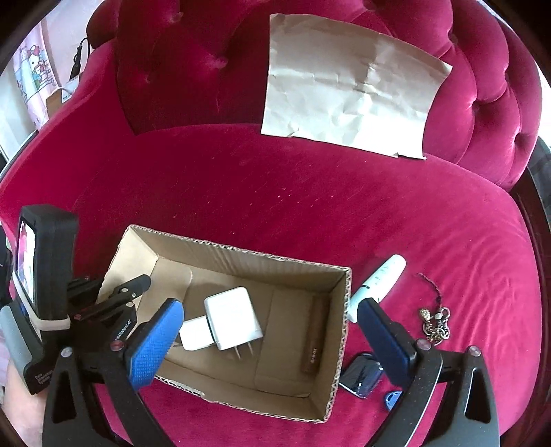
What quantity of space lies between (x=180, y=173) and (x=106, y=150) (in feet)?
0.954

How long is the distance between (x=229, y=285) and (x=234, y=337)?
6.2 cm

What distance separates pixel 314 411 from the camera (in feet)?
0.388

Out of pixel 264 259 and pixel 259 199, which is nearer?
pixel 264 259

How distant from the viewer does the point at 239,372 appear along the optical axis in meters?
0.171

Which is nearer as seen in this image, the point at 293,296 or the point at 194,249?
the point at 194,249

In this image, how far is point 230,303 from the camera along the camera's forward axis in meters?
0.181

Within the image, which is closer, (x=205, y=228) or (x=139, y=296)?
(x=139, y=296)

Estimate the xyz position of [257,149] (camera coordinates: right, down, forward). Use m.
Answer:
(-0.024, -0.143, 0.323)

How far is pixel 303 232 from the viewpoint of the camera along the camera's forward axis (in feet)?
0.806

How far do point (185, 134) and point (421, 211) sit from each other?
1.469ft

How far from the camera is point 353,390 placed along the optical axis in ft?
0.444

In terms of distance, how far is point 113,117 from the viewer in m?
0.355

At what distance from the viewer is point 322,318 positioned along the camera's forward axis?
0.191 m

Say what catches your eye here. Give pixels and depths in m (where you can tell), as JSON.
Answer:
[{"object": "white tube", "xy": [377, 280], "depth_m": 0.193}, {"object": "charm chain", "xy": [435, 321]}, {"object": "brown tube", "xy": [312, 347], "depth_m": 0.179}, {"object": "open cardboard box", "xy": [240, 253], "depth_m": 0.164}]

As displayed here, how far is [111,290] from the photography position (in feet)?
0.519

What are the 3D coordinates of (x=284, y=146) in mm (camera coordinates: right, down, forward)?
(20, -147, 322)

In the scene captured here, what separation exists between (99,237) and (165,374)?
0.828ft
